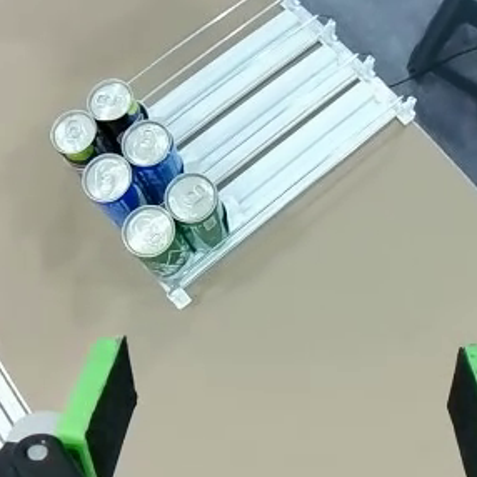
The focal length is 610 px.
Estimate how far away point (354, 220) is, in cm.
71.7
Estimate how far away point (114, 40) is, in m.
0.808
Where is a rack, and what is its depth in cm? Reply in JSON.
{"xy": [267, 115], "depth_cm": 76.0}
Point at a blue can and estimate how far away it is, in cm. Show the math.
Pixel: (107, 180)
Opposite edges: (98, 202), (131, 169)
Size in pixels = sqrt((131 - 98)^2 + (202 - 169)^2) = 47 px
Real size ≈ 4.7 cm
Depth = focal length * real size / size in pixels = 610 * 4.7 / 47 = 61.0 cm
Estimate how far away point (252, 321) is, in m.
0.680
